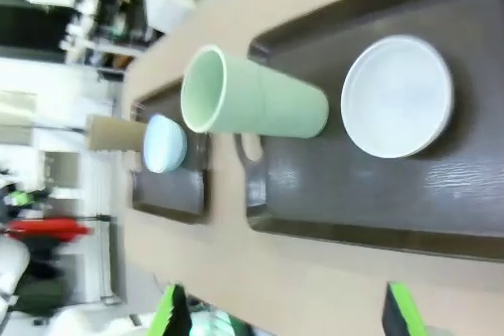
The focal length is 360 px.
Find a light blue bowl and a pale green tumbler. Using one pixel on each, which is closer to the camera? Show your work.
Light blue bowl: pixel (164, 139), depth ≈ 66.2 cm
Pale green tumbler: pixel (233, 94), depth ≈ 33.3 cm
Compare the depths: 33.3 < 66.2
Closer to the camera: pale green tumbler
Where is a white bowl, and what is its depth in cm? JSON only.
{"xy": [397, 99], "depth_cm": 35.3}
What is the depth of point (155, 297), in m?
2.983
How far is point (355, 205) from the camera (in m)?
0.408
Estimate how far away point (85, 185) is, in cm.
371.6
